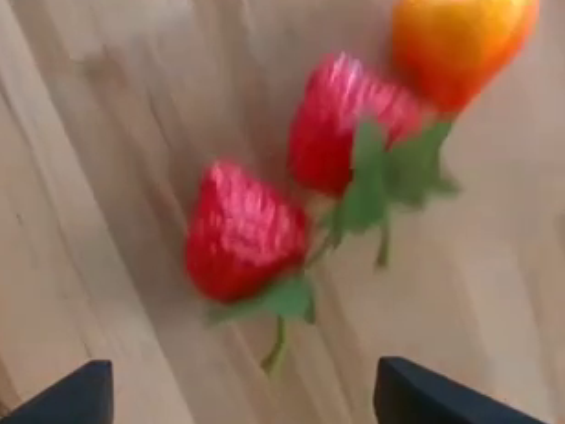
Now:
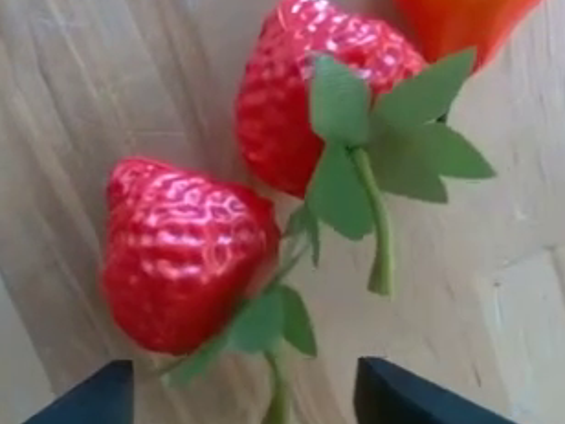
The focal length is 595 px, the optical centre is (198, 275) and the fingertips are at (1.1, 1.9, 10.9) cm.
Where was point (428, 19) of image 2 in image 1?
[426, 83]
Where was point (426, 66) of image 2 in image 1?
[424, 118]
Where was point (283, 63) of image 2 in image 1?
[326, 111]
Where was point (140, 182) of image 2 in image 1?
[220, 188]
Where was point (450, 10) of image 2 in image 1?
[440, 80]
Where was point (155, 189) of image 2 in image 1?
[230, 194]
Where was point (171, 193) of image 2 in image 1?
[241, 198]
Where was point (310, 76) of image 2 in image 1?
[349, 129]
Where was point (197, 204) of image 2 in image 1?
[259, 207]
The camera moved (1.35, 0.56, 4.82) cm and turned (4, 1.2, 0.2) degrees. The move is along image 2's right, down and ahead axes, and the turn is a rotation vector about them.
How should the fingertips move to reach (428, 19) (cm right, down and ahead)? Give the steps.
Match in image 1: (426, 83)
Lens distortion: small
Without the rotation = (426, 83) rotated by (-4, -1.2, -0.2) degrees = (407, 128)
Disparity in y = 128 - 19 = 109 px
Pixels from centre = 128 - 275 = -147 px
Depth = (focal length × move down - pixels from centre × move ahead) / disparity = (595 × 0.56 - (-147) × 4.82) / 109 = (333.2 - (-708.54)) / 109 = 1041.74 / 109 = 9.6 cm
Right of the camera = (x - centre x) × depth / focal length = (428 - 198) × 9.6 / 595 = 3.7 cm
Down from the camera = (y - centre y) × depth / focal length = (19 - 275) × 9.6 / 595 = -4.1 cm
Offset = (right, down, depth) - fingertips = (3.7, -4.1, 9.6) - (1.1, 1.9, 10.9) = (2.6, -6.0, -1.3) cm
Would closing now pinch that exact spot? no
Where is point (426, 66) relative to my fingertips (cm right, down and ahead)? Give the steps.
Match in image 1: (424, 118)
Lens distortion: small
Without the rotation = (424, 118) rotated by (-4, -1.2, -0.2) degrees = (406, 162)
Disparity in y = 162 - 66 = 96 px
Pixels from centre = 162 - 275 = -113 px
Depth = (focal length × move down - pixels from centre × move ahead) / disparity = (595 × 0.56 - (-113) × 4.82) / 96 = (333.2 - (-544.66)) / 96 = 877.86 / 96 = 9.1 cm
Right of the camera = (x - centre x) × depth / focal length = (426 - 198) × 9.1 / 595 = 3.5 cm
Down from the camera = (y - centre y) × depth / focal length = (66 - 275) × 9.1 / 595 = -3.2 cm
Offset = (right, down, depth) - fingertips = (3.5, -3.2, 9.1) - (1.1, 1.9, 10.9) = (2.4, -5.1, -1.8) cm
Would closing now pinch that exact spot? no
